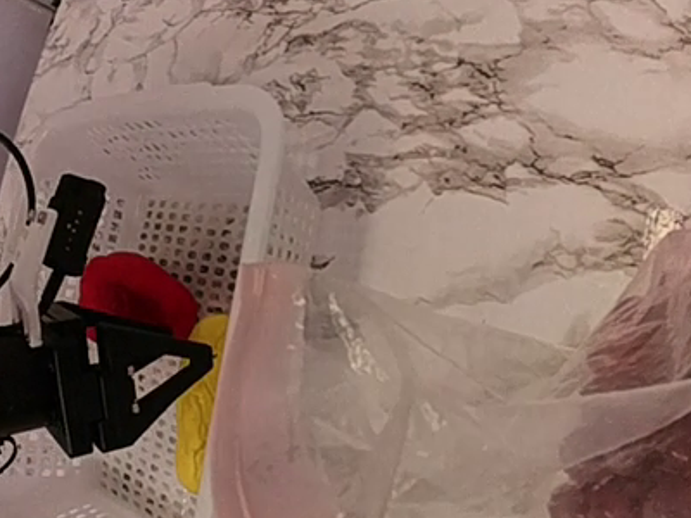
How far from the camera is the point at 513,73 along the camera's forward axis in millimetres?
345

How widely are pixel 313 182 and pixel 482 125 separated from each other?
12.3 centimetres

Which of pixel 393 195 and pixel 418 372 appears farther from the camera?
pixel 393 195

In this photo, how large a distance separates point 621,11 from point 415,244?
0.194 meters

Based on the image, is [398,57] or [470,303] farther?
[398,57]

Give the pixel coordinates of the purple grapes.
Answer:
(674, 475)

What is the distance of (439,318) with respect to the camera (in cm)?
34.0

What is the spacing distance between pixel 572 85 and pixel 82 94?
50.5 centimetres

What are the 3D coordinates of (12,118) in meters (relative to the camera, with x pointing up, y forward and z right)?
(0.202, 0.731, -0.463)

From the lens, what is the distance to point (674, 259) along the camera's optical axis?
0.908ft

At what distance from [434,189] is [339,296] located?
0.088 metres

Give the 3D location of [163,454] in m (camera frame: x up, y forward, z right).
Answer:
(-0.152, 0.429, -0.140)

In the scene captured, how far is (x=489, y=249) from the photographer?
0.335 meters

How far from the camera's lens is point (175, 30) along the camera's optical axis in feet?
1.725

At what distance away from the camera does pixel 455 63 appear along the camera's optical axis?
36.7 cm

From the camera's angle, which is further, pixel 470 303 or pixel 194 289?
pixel 194 289

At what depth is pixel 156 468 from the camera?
0.434m

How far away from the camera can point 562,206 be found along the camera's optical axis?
1.040 ft
